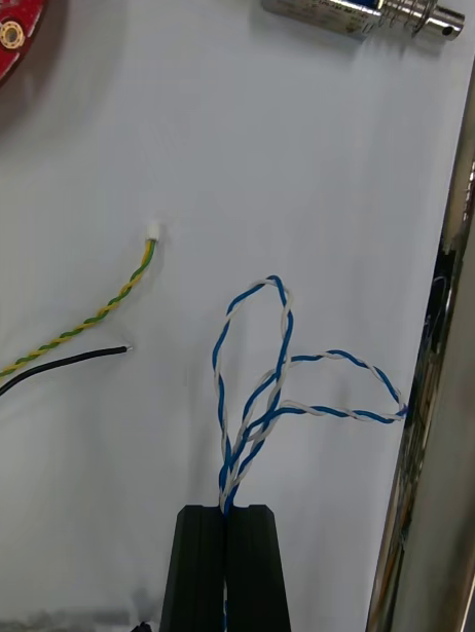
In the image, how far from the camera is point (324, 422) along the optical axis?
0.134m

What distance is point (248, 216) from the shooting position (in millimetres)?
119

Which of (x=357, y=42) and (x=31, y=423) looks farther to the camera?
(x=31, y=423)

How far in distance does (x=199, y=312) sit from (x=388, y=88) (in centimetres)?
8.2

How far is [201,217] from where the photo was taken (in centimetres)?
11.8

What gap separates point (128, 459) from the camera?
0.134 m

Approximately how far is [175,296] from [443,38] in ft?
0.334

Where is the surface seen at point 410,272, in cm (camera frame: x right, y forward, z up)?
(5.2, 12.4, 1.3)

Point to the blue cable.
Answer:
[234, 458]

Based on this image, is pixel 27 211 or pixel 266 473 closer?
pixel 27 211

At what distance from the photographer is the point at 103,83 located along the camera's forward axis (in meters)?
0.110

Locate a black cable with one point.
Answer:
[61,364]

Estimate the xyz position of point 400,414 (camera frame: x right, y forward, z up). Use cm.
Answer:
(5.4, 13.4, -3.3)

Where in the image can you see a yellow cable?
[92, 321]

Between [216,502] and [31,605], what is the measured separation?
0.268 ft

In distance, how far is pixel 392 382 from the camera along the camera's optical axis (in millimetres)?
132

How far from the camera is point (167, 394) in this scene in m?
0.130

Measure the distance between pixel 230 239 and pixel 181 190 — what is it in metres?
0.020

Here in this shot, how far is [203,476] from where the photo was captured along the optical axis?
13.6 centimetres
